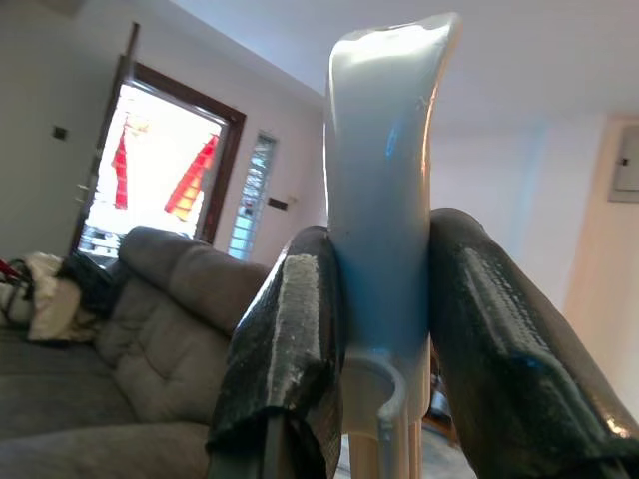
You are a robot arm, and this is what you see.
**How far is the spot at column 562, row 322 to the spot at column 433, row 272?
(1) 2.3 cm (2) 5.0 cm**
1

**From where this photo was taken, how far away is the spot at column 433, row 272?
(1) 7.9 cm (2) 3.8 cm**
1

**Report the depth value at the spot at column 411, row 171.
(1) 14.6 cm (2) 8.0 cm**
2

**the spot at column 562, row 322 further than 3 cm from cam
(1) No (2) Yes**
2

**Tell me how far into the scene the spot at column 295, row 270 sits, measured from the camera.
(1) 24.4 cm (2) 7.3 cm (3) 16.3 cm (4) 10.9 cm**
2

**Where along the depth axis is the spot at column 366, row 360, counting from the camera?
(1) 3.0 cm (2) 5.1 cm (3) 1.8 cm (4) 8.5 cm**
4

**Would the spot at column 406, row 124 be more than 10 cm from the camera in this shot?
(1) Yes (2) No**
2

